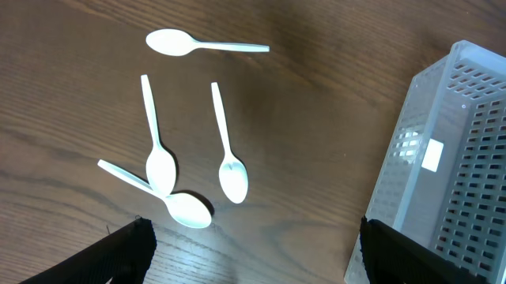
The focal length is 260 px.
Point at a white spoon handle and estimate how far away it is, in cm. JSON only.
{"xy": [145, 82], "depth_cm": 35.3}
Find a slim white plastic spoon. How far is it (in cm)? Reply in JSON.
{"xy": [188, 211], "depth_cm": 33.7}
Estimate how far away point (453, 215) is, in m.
0.35
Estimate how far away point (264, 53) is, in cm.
37.3
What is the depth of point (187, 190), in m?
0.34
